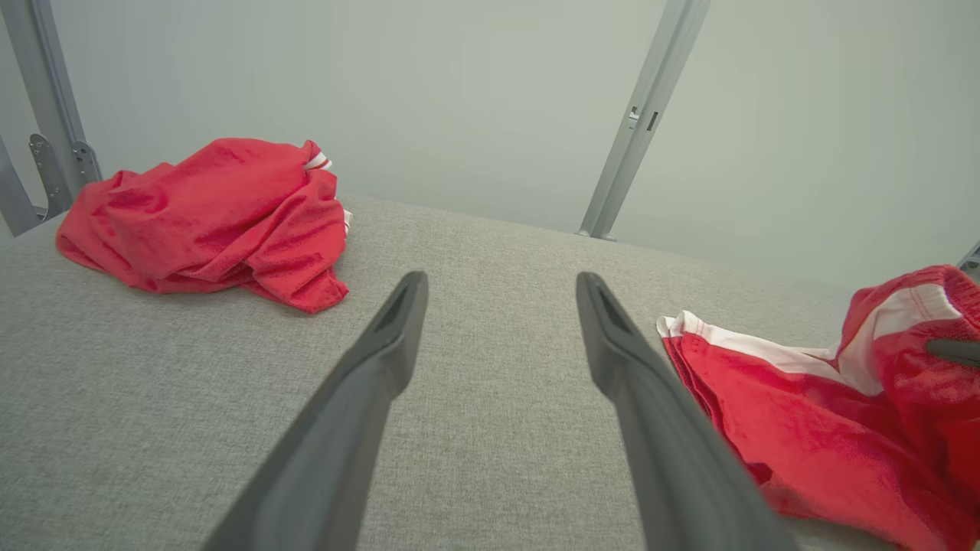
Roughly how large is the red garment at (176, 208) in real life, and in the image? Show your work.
Real size ≈ 19.8 cm
Edge pixels: (79, 196), (345, 231)
Apparent size = √((345 − 79)² + (231 − 196)²) = 268 px
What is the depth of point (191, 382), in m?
0.20
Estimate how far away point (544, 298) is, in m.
0.32
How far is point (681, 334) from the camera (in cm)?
30.6
